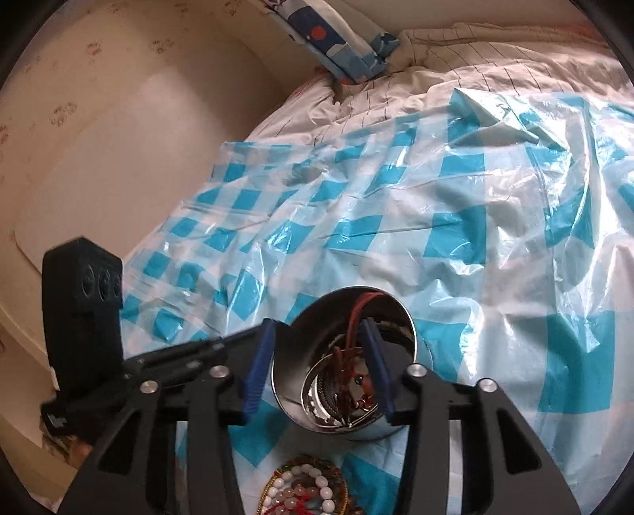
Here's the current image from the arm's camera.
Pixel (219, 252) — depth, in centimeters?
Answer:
Approximately 44.4 cm.
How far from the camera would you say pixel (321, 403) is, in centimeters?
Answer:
15.4 cm or so.
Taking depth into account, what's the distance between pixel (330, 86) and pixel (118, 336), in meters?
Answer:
It's about 0.868 m.
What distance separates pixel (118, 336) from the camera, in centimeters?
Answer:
About 12.5 cm.
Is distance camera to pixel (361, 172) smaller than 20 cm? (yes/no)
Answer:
No
